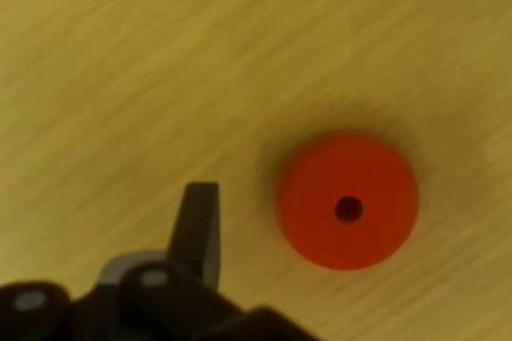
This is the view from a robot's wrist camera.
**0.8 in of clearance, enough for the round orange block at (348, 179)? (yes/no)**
No.

